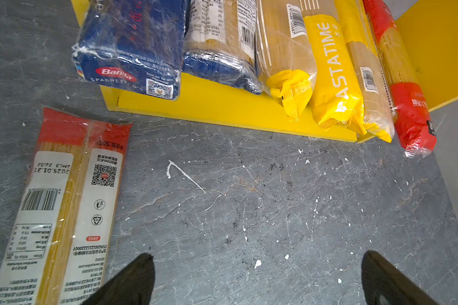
### Would swinging the camera left bring the dark-blue narrow Barilla spaghetti box near (129, 46) closer to the middle of the image?
yes

### If one sentence says the dark-blue narrow Barilla spaghetti box near (129, 46) is not left of centre and another says the dark-blue narrow Barilla spaghetti box near (129, 46) is not right of centre, which sentence is wrong, the second or the first?
the first

